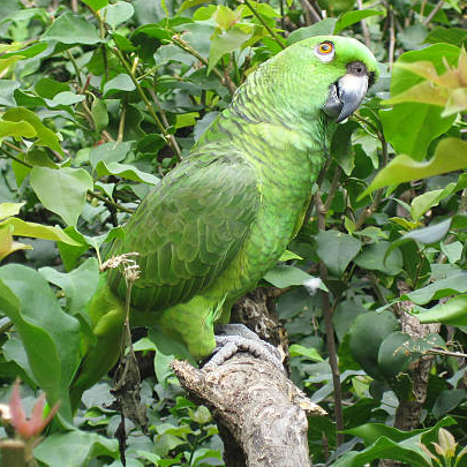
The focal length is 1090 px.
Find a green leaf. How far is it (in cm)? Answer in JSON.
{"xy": [34, 324], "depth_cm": 66.5}
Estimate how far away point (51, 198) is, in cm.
80.6
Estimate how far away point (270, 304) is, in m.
1.11
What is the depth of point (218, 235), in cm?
98.5
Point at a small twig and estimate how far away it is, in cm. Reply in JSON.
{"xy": [330, 322], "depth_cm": 106.3}
